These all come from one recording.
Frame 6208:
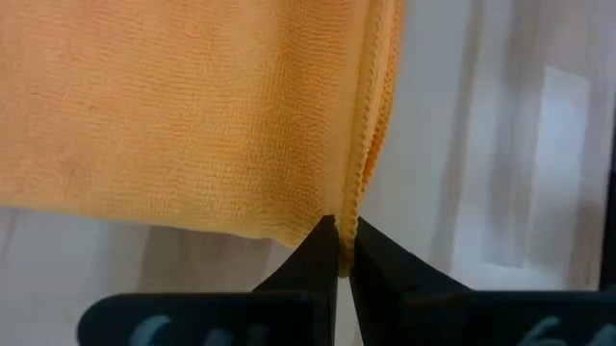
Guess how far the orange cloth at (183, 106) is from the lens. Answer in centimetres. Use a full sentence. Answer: The orange cloth at (183, 106) lies at roughly 11.5 centimetres from the camera.
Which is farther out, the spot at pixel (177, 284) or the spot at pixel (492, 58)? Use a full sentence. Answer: Comparing the spot at pixel (177, 284) with the spot at pixel (492, 58), the object at greater depth is the spot at pixel (492, 58).
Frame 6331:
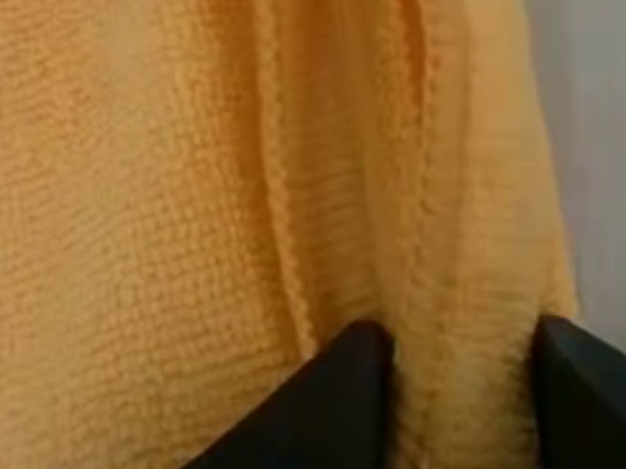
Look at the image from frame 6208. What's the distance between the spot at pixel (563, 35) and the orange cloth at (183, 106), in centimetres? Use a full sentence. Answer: The estimated distance from the orange cloth at (183, 106) to the spot at pixel (563, 35) is 18.5 centimetres.
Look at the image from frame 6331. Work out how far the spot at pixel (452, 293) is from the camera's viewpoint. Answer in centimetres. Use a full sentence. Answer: The spot at pixel (452, 293) lies at roughly 9.7 centimetres from the camera.
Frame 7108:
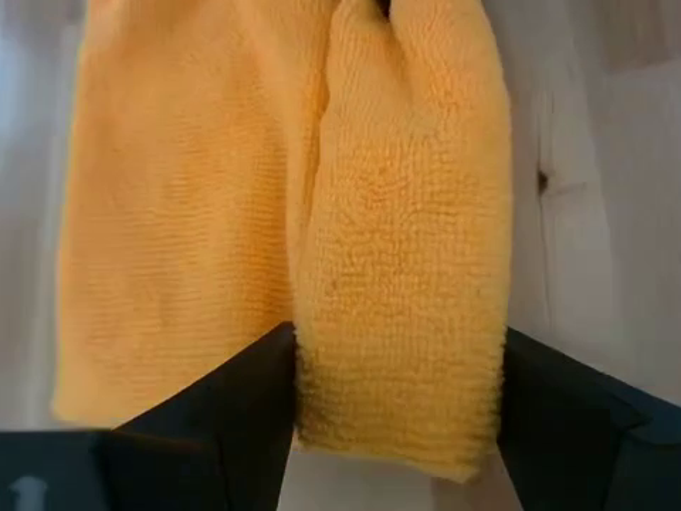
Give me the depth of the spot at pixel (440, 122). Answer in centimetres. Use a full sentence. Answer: From the lens, the spot at pixel (440, 122) is about 9.5 centimetres away.
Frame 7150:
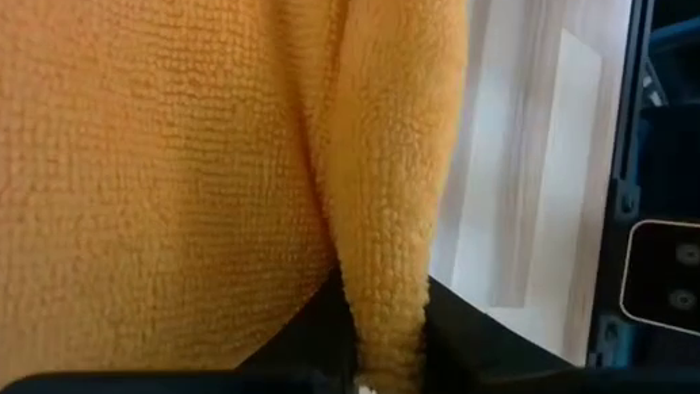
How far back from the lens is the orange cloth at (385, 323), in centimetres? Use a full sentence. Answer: The camera depth at the orange cloth at (385, 323) is 7.7 centimetres.
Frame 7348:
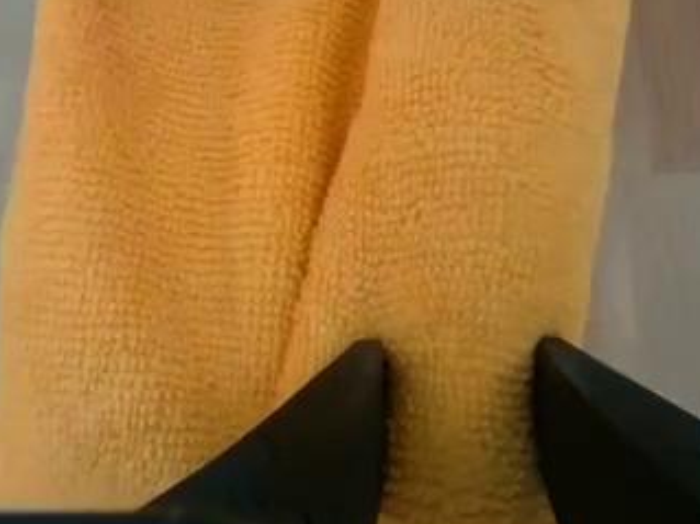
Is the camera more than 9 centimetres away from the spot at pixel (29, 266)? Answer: yes
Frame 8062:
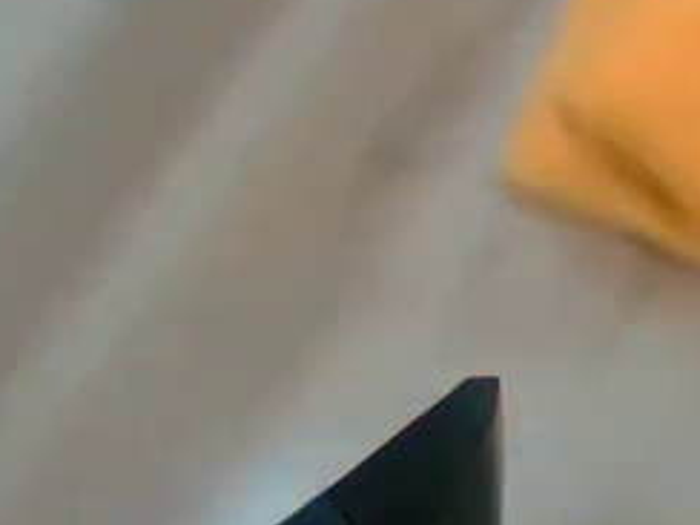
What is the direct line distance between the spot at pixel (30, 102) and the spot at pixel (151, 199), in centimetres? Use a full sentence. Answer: Going straight from the spot at pixel (30, 102) to the spot at pixel (151, 199) covers 4.0 centimetres.
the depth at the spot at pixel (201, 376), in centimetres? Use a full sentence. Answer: The spot at pixel (201, 376) appears at a camera distance of 18.1 centimetres.
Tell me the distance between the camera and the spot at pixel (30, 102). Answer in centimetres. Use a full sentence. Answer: Seen from the camera, the spot at pixel (30, 102) lies at a depth of 21.6 centimetres.
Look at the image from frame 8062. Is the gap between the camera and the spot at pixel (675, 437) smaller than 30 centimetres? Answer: yes
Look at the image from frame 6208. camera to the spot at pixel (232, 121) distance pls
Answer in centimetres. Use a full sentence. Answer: As far as I can tell, the spot at pixel (232, 121) is 11.7 centimetres from the camera.
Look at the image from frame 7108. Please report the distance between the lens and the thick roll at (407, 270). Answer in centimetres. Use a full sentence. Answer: From where the picture was taken, the thick roll at (407, 270) is about 9.1 centimetres away.
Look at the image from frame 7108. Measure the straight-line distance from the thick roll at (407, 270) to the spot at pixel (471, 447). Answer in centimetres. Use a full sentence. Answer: As the crow flies, the thick roll at (407, 270) to the spot at pixel (471, 447) is 3.5 centimetres.
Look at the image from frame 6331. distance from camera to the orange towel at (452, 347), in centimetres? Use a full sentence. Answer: Measured from the camera, the orange towel at (452, 347) is 9.6 centimetres away.
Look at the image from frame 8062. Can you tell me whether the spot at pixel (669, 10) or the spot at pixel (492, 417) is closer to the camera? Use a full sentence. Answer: Between the spot at pixel (669, 10) and the spot at pixel (492, 417), the lens is nearest to the spot at pixel (492, 417).
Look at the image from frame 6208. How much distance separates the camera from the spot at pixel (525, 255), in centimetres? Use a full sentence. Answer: Measured from the camera, the spot at pixel (525, 255) is 15.0 centimetres away.
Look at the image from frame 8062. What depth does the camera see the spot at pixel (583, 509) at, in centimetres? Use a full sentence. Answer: As far as I can tell, the spot at pixel (583, 509) is 15.4 centimetres from the camera.
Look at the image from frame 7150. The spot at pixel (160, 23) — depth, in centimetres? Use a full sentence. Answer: Measured from the camera, the spot at pixel (160, 23) is 7.9 centimetres away.
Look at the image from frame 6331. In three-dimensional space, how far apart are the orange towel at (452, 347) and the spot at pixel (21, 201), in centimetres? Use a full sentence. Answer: Taking depth into account, the orange towel at (452, 347) and the spot at pixel (21, 201) are 6.5 centimetres apart.
